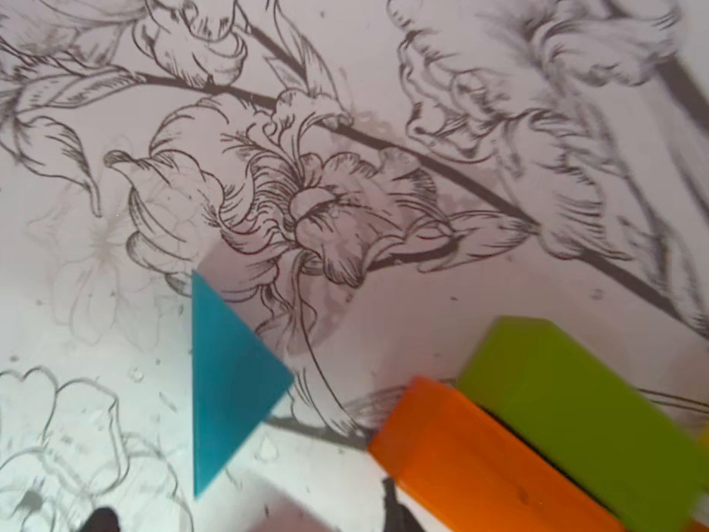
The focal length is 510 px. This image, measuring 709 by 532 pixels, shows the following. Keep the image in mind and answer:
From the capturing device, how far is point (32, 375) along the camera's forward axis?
0.147 metres

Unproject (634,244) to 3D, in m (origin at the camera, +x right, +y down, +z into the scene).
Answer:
(0.094, -0.008, 0.203)

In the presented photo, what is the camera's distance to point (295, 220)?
172 mm

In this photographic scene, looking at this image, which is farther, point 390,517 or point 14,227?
point 14,227

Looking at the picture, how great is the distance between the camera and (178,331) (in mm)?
160

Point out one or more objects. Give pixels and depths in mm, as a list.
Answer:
- green block (580, 422): 168 mm
- teal triangle (231, 387): 136 mm

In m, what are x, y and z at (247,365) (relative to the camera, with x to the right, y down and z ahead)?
(-0.030, 0.025, 0.137)

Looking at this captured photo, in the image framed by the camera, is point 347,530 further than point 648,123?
No

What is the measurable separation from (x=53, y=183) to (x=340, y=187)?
96 mm

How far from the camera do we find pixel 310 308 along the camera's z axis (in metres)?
0.172

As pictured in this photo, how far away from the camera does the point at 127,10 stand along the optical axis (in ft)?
0.523

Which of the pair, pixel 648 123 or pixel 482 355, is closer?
pixel 482 355

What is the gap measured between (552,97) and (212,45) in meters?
0.121

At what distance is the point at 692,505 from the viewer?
0.580 ft

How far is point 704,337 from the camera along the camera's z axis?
0.209 m

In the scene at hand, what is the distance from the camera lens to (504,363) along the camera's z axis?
170mm

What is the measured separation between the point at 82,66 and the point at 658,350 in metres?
0.218

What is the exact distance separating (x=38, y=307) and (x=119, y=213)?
3.8 centimetres
